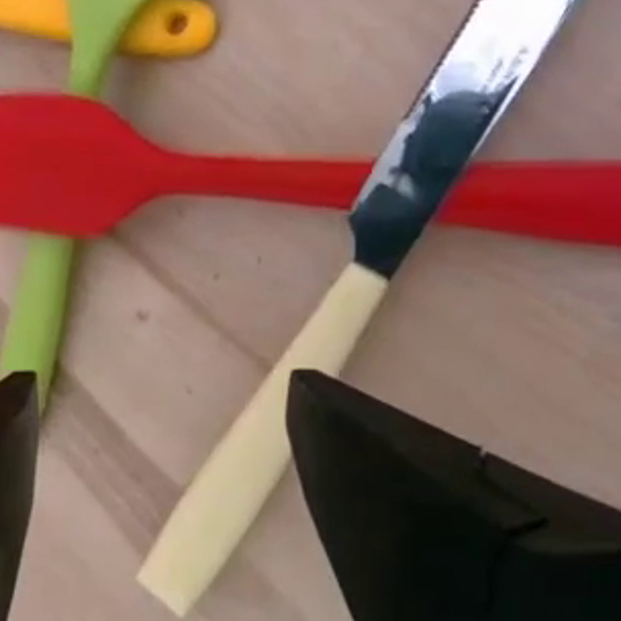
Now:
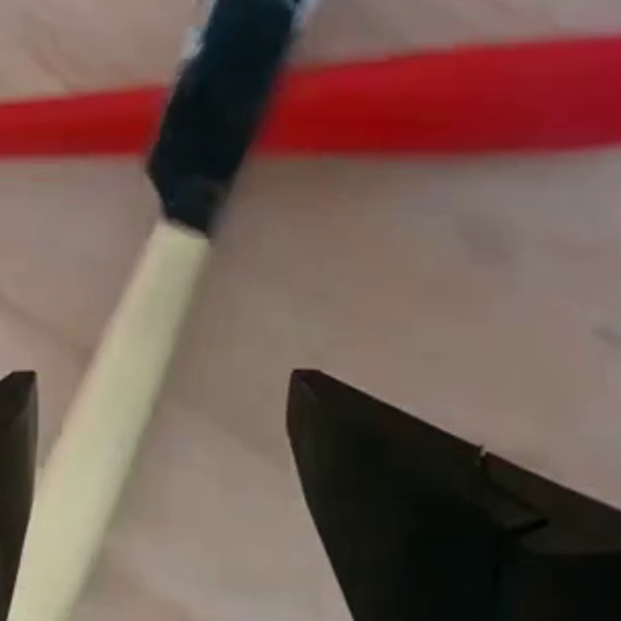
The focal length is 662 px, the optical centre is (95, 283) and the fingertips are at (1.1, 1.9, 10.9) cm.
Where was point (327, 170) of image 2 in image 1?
[501, 248]
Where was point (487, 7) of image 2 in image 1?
out of view
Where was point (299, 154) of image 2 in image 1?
[477, 228]
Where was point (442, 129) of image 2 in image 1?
[603, 225]
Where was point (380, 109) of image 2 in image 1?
[551, 202]
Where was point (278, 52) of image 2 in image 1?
[470, 147]
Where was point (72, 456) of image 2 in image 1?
[234, 452]
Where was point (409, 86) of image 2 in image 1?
[577, 187]
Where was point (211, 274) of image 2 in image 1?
[385, 313]
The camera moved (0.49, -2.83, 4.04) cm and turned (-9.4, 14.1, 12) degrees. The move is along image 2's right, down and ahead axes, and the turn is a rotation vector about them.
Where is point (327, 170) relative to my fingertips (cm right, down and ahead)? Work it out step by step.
Match in image 1: (501, 248)
Lens distortion: small
With the camera's turn undone = (501, 248) rotated by (9.4, -14.1, -12) degrees = (287, 85)
Shift in y = 85 - 170 = -85 px
Pixels from centre = 85 - 283 = -198 px
Depth = (focal length * move down - pixels from centre * move ahead) / shift = (662 * (-2.83) - (-198) * 4.04) / (-85) = (-1873.46 - (-799.92)) / (-85) = -1073.54 / (-85) = 12.6 cm
Right of the camera = (x - centre x) * depth / focal length = (327 - 95) * 12.6 / 662 = 4.4 cm
Down from the camera = (y - centre y) * depth / focal length = (170 - 283) * 12.6 / 662 = -2.2 cm
Offset = (right, down, depth) - fingertips = (4.4, -2.2, 12.6) - (1.1, 1.9, 10.9) = (3.3, -4.1, 1.7) cm
Between the fingers? no
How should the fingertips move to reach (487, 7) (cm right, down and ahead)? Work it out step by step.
Match in image 1: out of view, so can't triangulate
Depth by eye: about 11.0 cm
Right of the camera = (x - centre x) * depth / focal length = (487 - 95) * 11.0 / 662 = 6.5 cm
Down from the camera = (y - centre y) * depth / focal length = (7 - 283) * 11.0 / 662 = -4.6 cm
Offset = (right, down, depth) - fingertips = (6.5, -4.6, 11.0) - (1.1, 1.9, 10.9) = (5.4, -6.5, 0.1) cm
Between the fingers? no
